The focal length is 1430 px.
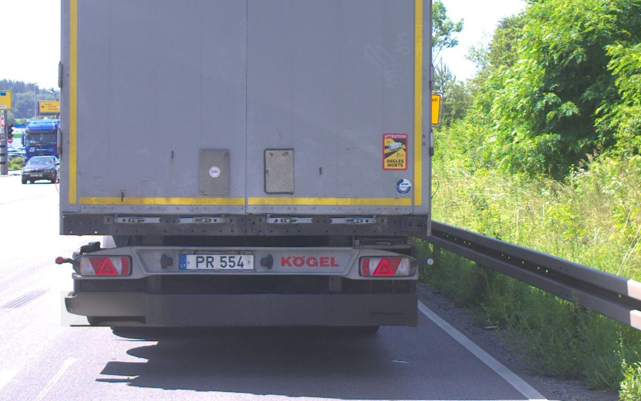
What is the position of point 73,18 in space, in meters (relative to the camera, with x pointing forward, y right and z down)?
(9.26, -1.60, -1.17)

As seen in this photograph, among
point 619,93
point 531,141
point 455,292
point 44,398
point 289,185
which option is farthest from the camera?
point 531,141

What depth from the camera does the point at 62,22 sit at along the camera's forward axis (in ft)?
31.3

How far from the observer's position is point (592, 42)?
2882 cm

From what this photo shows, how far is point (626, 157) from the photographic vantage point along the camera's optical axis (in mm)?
24276

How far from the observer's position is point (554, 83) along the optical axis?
95.9ft

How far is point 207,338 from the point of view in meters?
12.4

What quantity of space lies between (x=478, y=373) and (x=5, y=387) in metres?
3.27

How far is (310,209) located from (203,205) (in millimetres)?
725

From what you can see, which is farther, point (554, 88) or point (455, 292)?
point (554, 88)

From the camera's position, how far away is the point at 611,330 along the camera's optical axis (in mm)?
10532

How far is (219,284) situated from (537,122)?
2330cm

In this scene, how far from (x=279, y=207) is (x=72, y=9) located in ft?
6.23

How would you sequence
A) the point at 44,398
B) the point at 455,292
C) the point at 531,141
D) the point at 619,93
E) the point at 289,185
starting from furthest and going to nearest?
the point at 531,141
the point at 619,93
the point at 455,292
the point at 289,185
the point at 44,398

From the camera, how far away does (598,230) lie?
21557 millimetres

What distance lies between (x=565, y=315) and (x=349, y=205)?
9.66 feet

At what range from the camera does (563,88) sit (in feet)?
95.9

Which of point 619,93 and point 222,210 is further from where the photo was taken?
point 619,93

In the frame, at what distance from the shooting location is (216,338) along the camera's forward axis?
40.5 feet

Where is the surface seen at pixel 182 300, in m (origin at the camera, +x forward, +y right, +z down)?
(10.66, -1.03, 0.74)

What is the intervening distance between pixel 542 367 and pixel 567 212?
12845 mm

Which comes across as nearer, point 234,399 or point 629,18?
point 234,399

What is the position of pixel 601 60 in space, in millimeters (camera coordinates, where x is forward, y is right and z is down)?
(28752, 5610, -2782)
